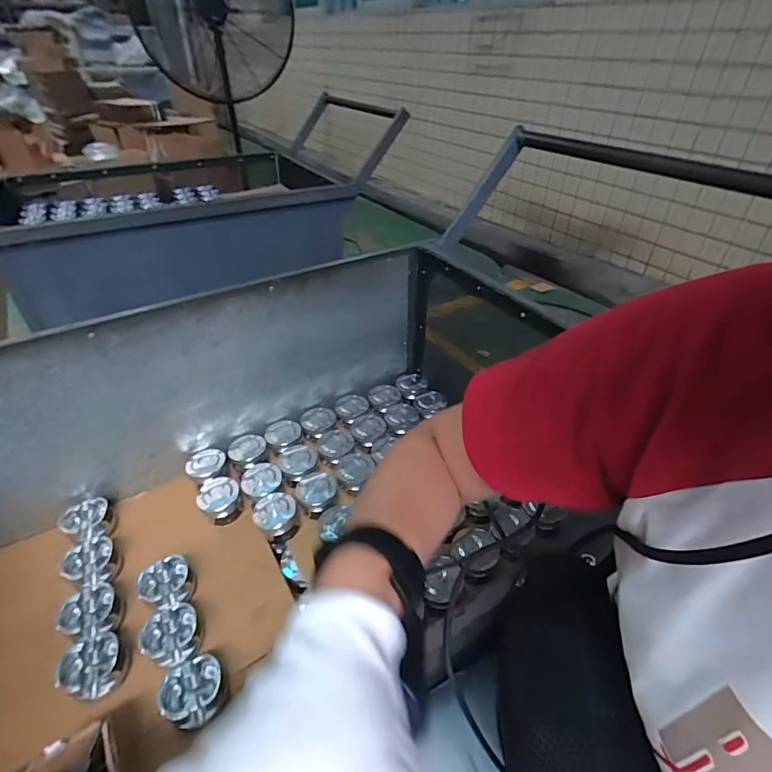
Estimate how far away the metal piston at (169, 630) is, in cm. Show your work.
Endpoints: (169, 606), (169, 666)
Actual size ≈ 9.7 cm
Apparent size = 666 - 606 = 60 px
Focal length ≈ 440 px
Depth = focal length * actual size / apparent size = 440 * 9.7 / 60 = 71.1 cm
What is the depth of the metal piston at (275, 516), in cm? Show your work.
Endpoints: (272, 492), (272, 541)
Actual size ≈ 9.5 cm
Apparent size = 541 - 492 = 49 px
Depth = focal length * actual size / apparent size = 440 * 9.5 / 49 = 85.3 cm
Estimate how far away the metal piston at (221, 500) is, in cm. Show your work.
Endpoints: (218, 476), (218, 523)
Actual size ≈ 9.5 cm
Apparent size = 523 - 476 = 47 px
Depth = focal length * actual size / apparent size = 440 * 9.5 / 47 = 88.9 cm
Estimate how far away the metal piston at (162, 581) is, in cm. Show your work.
Endpoints: (136, 581), (195, 581)
Actual size ≈ 10.3 cm
Apparent size = 195 - 136 = 59 px
Depth = focal length * actual size / apparent size = 440 * 10.3 / 59 = 76.8 cm
